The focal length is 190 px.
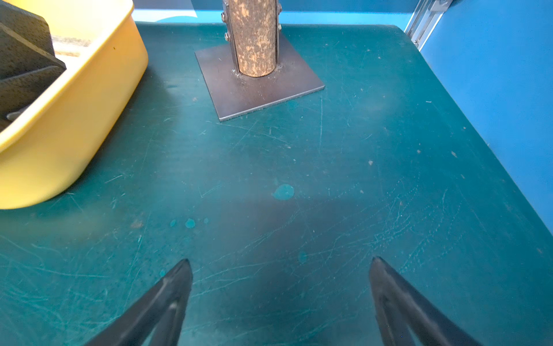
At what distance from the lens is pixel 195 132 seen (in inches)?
8.79

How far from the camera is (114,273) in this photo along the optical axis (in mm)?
148

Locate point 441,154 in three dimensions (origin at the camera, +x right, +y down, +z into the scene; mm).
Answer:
(189, -13, 221)

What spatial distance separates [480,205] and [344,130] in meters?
0.149

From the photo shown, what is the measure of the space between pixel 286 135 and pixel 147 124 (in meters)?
0.163

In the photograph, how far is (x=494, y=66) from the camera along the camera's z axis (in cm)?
26.1

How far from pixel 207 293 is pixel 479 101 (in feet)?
1.351

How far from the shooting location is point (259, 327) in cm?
13.5

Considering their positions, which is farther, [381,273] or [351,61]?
[351,61]

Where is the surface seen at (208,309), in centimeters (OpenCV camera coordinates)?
(-4.9, 9.6, 14.0)

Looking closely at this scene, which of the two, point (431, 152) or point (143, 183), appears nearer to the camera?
point (143, 183)

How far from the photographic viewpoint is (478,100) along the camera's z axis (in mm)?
281

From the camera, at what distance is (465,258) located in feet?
0.541

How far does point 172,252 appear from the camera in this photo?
0.158 metres

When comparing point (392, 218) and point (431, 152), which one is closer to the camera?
point (392, 218)

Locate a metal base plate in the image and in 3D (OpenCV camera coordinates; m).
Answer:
[259, 92], at (-0.021, -0.091, 0.258)

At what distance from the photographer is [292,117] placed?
0.795 ft

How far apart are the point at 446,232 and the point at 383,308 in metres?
0.140
